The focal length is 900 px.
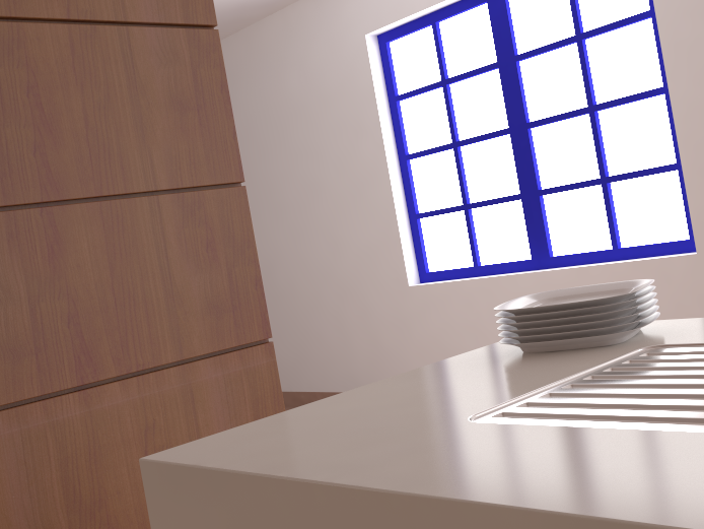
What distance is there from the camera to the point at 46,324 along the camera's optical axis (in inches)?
74.6

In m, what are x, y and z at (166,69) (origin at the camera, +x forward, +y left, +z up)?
(2.15, 0.44, 0.47)

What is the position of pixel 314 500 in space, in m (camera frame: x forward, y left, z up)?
(0.83, 0.03, -0.21)

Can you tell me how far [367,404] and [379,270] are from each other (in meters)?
4.07

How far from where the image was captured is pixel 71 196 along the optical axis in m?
1.96

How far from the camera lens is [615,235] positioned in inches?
164

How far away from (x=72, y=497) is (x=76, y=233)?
0.56 metres

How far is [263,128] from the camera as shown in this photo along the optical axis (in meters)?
5.83

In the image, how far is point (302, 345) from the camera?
19.2ft

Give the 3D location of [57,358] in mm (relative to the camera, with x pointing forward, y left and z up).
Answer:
(1905, 622, -199)

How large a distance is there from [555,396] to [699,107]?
3.00m

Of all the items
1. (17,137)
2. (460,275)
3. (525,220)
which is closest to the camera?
(17,137)

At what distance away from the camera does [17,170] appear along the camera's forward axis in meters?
1.89

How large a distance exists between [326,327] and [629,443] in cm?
491

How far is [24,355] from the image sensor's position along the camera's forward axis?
186 cm

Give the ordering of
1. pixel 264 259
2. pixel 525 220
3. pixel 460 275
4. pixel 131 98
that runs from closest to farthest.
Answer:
pixel 131 98 → pixel 525 220 → pixel 460 275 → pixel 264 259

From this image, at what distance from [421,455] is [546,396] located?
0.83 feet

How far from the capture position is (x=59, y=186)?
194cm

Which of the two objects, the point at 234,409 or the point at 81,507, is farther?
the point at 234,409

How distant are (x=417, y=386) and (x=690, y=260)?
115 inches

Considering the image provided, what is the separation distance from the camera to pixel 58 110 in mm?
1959

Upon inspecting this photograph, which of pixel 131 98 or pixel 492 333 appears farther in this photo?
pixel 492 333
